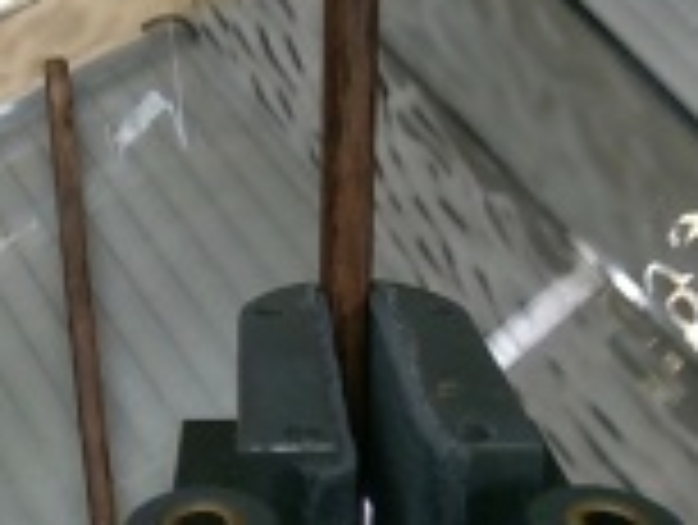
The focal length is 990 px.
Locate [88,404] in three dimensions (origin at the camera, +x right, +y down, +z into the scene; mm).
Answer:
(-62, 34, 230)

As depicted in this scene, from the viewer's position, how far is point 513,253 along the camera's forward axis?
20.0 cm

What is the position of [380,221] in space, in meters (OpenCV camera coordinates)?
(0.007, -0.010, 0.248)

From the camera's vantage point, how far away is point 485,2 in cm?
23.3

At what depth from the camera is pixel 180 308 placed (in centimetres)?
25.1

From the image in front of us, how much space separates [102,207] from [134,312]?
0.110 feet

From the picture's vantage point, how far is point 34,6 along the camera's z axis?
0.26m

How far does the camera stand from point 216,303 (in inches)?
9.91

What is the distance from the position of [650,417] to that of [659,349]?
1.9 cm

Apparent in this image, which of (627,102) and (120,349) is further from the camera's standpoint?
(120,349)

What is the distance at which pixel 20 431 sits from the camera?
0.23 meters

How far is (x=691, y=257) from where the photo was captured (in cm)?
21.1

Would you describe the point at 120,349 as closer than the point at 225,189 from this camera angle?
Yes

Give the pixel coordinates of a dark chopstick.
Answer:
(349, 25)

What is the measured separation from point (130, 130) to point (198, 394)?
0.08m

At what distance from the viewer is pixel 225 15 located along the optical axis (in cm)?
26.7

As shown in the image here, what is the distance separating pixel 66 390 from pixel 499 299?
107 mm

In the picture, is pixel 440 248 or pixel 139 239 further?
pixel 139 239
